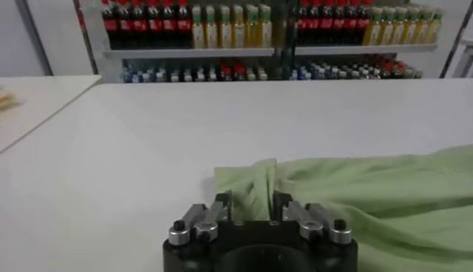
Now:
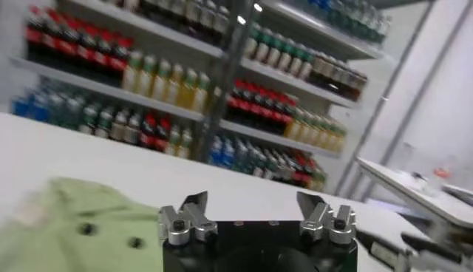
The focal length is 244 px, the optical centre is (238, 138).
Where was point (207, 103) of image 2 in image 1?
[274, 34]
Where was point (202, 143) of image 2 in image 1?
[278, 77]
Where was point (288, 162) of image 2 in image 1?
[372, 71]
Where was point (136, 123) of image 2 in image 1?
[214, 76]
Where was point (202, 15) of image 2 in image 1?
out of view
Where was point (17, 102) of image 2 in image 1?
hidden
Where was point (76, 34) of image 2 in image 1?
[141, 9]
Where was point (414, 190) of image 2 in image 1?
out of view
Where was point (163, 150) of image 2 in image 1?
hidden
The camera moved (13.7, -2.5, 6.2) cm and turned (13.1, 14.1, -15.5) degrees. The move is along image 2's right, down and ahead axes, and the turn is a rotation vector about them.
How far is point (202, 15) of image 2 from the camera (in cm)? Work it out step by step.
In image 1: out of view, so can't triangulate
Depth ≈ 124.0 cm
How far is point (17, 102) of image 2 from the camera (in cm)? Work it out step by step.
In image 1: hidden, so can't triangulate
Depth ≈ 112.3 cm
